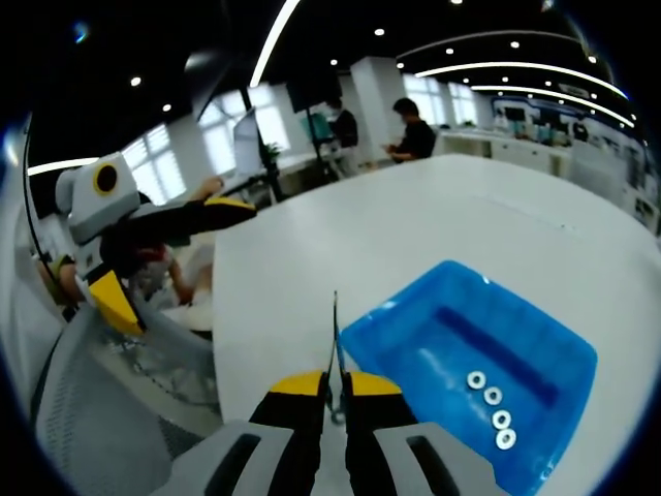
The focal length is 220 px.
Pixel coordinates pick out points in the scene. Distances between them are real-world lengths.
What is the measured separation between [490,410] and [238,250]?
48.9 centimetres

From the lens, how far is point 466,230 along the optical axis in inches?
11.86

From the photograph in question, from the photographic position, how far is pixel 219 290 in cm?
32.3

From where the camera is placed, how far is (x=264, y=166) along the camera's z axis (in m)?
0.760

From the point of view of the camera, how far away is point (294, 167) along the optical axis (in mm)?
1792

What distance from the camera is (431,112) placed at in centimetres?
369.1

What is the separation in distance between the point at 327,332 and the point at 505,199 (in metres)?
0.475

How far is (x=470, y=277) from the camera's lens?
0.153m

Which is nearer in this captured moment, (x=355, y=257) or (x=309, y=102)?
(x=355, y=257)

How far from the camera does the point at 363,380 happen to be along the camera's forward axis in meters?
0.092

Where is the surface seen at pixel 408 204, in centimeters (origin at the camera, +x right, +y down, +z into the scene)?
(16.1, -12.9, 43.7)

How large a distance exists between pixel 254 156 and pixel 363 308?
2.180ft

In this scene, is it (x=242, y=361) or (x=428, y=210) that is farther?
(x=428, y=210)

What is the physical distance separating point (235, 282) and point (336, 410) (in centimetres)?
26.4

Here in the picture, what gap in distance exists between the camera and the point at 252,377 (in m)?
0.180

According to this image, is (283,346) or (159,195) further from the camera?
(159,195)

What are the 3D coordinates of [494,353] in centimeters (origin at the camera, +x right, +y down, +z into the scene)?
(13.4, 7.4, 13.5)
